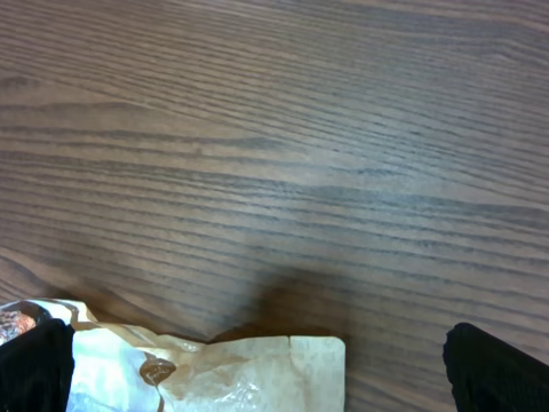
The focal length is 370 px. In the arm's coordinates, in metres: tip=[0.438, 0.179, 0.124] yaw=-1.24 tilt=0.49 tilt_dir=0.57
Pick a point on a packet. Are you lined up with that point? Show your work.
Packet: at (143, 371)
Going straight down, the gripper lands at: (297, 273)
Gap right in the image ~ -0.084 m
Gap up in the image ~ -0.054 m
Image right, in the arm's axes = (cos(yaw), sin(yaw)) = (cos(-1.24), sin(-1.24)) = (0.325, -0.946)
Image up, in the arm's axes = (-sin(yaw), cos(yaw)) = (0.946, 0.325)
Move = gap right * image right + gap up * image up = -0.084 * (0.325, -0.946) + (-0.054) * (0.946, 0.325) = (-0.078, 0.062) m
New position = tip + move = (0.438, 0.179) + (-0.078, 0.062) = (0.360, 0.241) m
Length of the move = sqrt((-0.078)**2 + 0.062**2) = 0.100 m
Lined up (within 0.02 m)? 0.100 >= 0.02, so no
